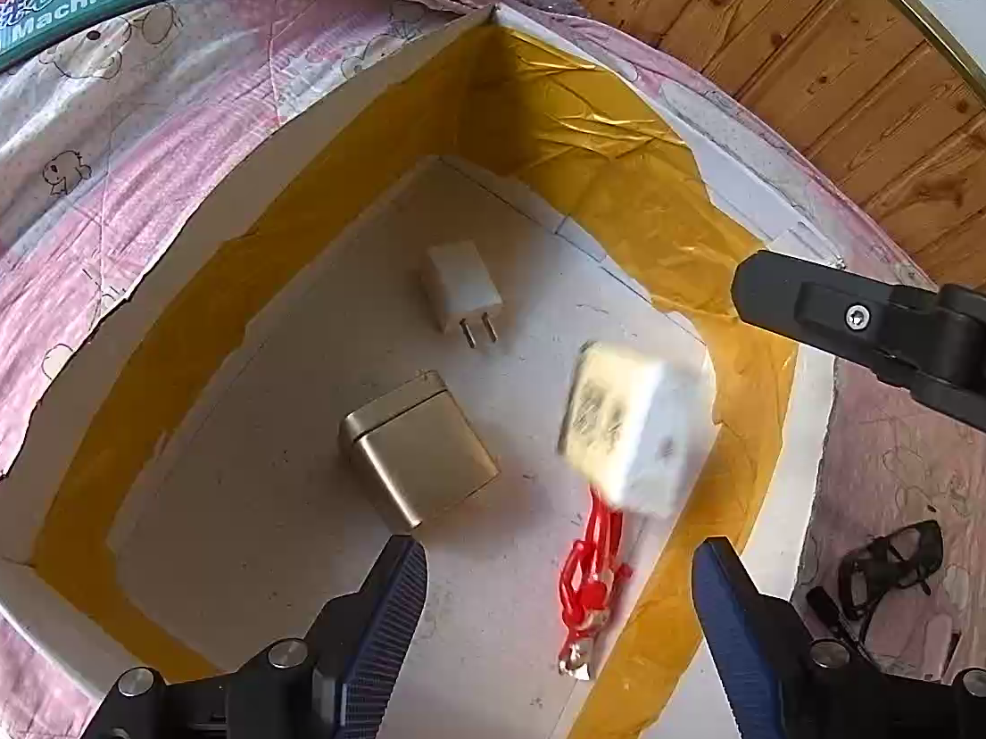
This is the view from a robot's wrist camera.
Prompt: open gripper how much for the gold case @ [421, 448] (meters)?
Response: 0.049 m

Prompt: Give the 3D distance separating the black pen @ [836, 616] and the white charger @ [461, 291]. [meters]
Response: 0.316 m

